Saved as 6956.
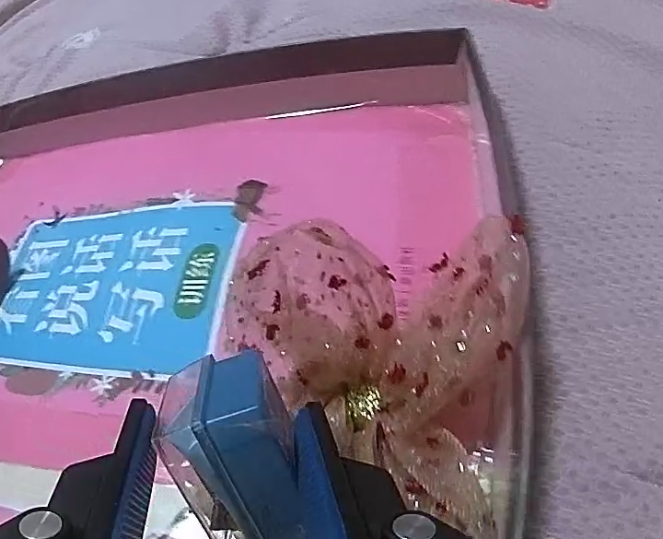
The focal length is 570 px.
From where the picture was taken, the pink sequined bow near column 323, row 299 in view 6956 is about 15.0 cm away.
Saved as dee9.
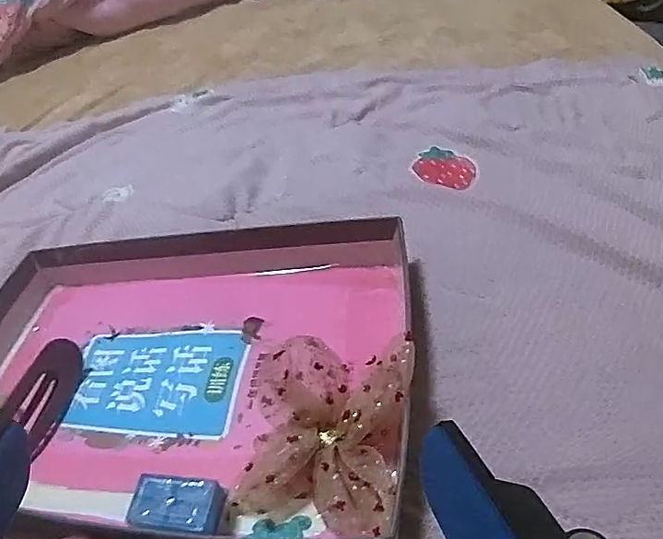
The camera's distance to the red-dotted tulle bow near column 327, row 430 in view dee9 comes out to 26.8 cm.
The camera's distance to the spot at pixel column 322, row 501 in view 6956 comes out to 8.8 cm.
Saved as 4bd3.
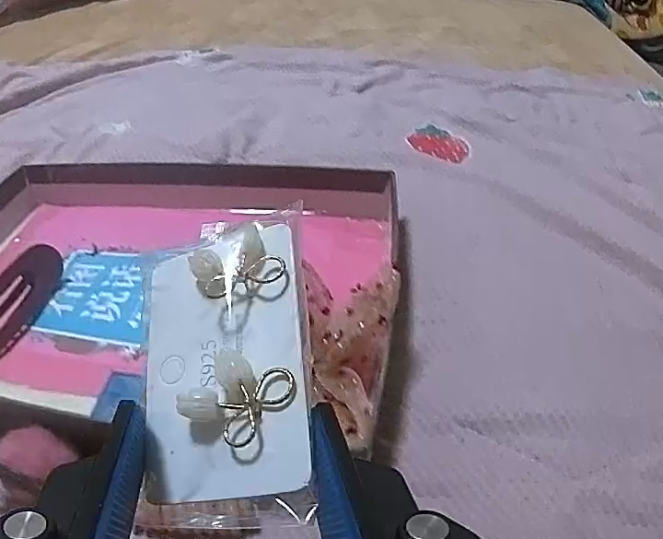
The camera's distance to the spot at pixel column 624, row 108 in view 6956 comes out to 22.7 cm.
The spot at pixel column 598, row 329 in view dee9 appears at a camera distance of 31.6 cm.
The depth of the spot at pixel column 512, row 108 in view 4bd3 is 56.2 cm.
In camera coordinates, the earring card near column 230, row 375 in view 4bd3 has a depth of 12.6 cm.
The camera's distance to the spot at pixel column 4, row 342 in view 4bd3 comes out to 29.4 cm.
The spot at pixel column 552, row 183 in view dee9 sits 43.4 cm from the camera.
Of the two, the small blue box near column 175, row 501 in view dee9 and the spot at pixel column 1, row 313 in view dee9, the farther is the spot at pixel column 1, row 313 in view dee9.
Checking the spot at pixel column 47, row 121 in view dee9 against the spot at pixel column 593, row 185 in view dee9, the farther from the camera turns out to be the spot at pixel column 47, row 121 in view dee9.
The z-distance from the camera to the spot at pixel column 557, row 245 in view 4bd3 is 37.2 cm.
